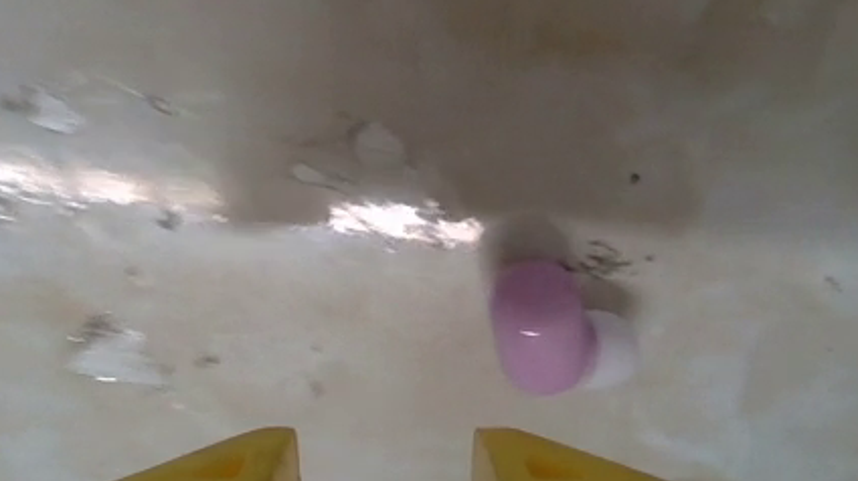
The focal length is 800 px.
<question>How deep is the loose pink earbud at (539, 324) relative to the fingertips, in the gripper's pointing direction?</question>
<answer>Around 0.026 metres.</answer>
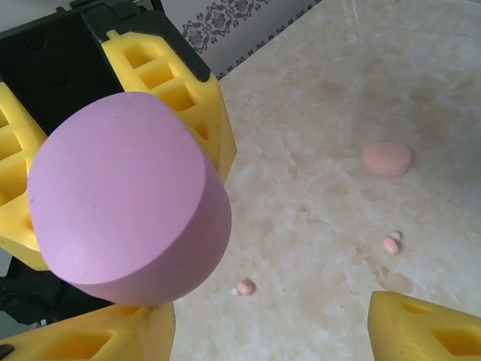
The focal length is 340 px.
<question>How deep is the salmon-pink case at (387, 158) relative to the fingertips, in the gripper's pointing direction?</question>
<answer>Around 0.330 metres.</answer>
